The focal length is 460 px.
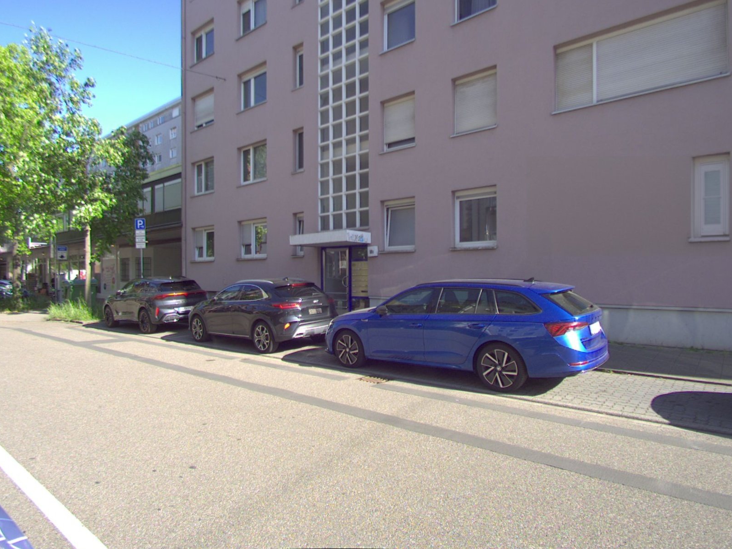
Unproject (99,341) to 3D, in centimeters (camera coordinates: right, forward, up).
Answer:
(-687, 1140, -168)

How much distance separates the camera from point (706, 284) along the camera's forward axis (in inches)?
330

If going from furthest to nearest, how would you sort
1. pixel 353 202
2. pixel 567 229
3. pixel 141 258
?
pixel 141 258, pixel 353 202, pixel 567 229

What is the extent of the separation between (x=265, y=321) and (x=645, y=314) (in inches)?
296

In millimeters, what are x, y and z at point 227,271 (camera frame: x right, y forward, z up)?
(-5393, 17518, 136)

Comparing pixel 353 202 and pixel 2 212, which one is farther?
pixel 2 212

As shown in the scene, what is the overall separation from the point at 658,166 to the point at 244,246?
1332 cm

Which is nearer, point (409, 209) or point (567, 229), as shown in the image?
point (567, 229)

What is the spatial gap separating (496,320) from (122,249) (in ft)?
92.7

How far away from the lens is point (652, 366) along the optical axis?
23.9 ft

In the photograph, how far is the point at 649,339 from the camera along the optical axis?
891 cm

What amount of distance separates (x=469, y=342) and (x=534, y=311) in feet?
3.13

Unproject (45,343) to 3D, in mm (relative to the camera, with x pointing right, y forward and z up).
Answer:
(-8022, 11003, -1676)

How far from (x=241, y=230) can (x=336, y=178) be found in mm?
5196

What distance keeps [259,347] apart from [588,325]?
245 inches

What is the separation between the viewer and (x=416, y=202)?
12.2 m

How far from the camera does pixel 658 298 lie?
885cm

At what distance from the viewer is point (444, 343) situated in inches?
262

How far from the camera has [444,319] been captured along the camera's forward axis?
22.0 feet

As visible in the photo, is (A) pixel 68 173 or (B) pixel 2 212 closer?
(A) pixel 68 173

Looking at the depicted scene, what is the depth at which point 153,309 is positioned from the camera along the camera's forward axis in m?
12.6

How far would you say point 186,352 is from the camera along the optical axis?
963 centimetres

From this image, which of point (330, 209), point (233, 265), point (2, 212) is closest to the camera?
point (330, 209)
